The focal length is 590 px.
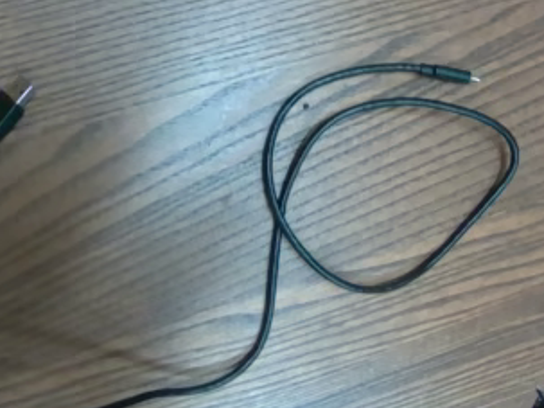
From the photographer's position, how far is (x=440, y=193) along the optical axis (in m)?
0.356

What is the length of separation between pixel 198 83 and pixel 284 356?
165 millimetres

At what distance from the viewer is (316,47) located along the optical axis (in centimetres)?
33.5

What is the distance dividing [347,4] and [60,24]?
159 mm

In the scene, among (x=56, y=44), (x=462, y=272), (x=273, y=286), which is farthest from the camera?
(x=462, y=272)

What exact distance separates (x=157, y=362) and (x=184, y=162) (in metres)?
0.115

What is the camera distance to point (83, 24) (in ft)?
1.012

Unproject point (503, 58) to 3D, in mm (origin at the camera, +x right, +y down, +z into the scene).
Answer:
(139, -87, 358)

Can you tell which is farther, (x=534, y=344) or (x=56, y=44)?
(x=534, y=344)

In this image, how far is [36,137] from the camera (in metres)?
0.308

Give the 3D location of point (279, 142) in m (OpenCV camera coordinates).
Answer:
(0.004, -0.035, 0.334)

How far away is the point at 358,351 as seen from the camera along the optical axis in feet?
1.159

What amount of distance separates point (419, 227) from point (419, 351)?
7.7 cm

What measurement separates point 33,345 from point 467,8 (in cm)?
31.6

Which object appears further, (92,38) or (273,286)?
(273,286)

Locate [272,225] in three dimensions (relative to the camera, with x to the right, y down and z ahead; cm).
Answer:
(0.0, 1.3, 33.7)

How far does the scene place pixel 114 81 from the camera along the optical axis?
31.4 cm

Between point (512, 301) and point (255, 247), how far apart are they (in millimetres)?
169

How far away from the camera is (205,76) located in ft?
1.060

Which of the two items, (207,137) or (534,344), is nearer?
(207,137)

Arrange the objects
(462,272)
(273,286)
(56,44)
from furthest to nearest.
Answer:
(462,272) > (273,286) > (56,44)

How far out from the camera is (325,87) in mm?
337

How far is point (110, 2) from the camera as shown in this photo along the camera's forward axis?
31.0 cm
